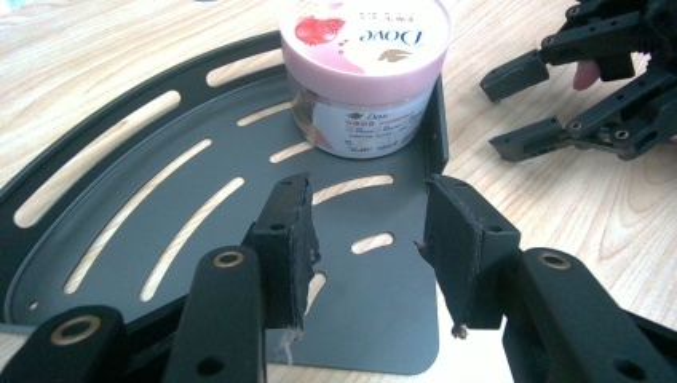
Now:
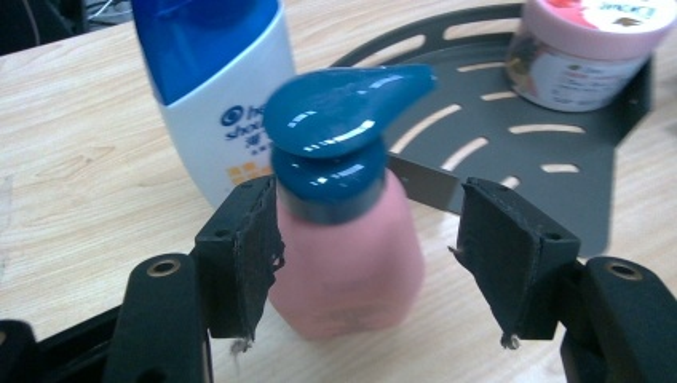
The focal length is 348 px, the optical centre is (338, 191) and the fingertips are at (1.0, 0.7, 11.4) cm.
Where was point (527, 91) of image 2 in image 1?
[320, 143]
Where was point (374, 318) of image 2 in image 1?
out of view
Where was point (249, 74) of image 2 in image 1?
out of view
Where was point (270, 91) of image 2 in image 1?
out of view
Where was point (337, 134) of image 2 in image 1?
out of view
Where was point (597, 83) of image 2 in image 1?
[389, 127]
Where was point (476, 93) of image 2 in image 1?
[263, 154]
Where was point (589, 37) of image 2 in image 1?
[357, 83]
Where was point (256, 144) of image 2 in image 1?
out of view
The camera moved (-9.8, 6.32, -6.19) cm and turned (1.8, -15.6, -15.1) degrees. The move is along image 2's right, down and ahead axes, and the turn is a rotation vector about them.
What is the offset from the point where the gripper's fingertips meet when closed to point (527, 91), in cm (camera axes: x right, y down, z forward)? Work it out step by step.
Same point in image 1: (320, 143)
Lens distortion: small
Corrected for the turn = (320, 143) rotated by (-1.8, 15.6, 15.1) degrees = (427, 162)
Disparity in x = 427 - 527 = -100 px
Pixels from centre = 427 - 338 = 89 px
Depth = (focal length * move right - pixels from centre * move ahead) / disparity = (348 * (-9.8) - 89 * (-6.19)) / (-100) = (-3410.4 - (-550.91)) / (-100) = -2859.49 / (-100) = 28.6 cm
Right of the camera ≈ 15.7 cm
Down from the camera ≈ -8.3 cm
Offset = (right, down, depth) - fingertips = (15.7, -8.3, 28.6) - (1.0, 0.7, 11.4) = (14.7, -9.0, 17.2) cm
If I closed now, would that point be between the fingertips? no
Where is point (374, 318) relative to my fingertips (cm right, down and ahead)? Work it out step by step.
Same point in image 1: out of view, so can't triangulate
Depth ≈ 17.7 cm
Right of the camera = (x - centre x) * depth / focal length = (374 - 338) * 17.7 / 348 = 1.8 cm
Down from the camera = (y - centre y) * depth / focal length = (318 - 191) * 17.7 / 348 = 6.5 cm
Offset = (right, down, depth) - fingertips = (1.8, 6.5, 17.7) - (1.0, 0.7, 11.4) = (0.8, 5.8, 6.3) cm
If I closed now, would that point be between the fingertips? no
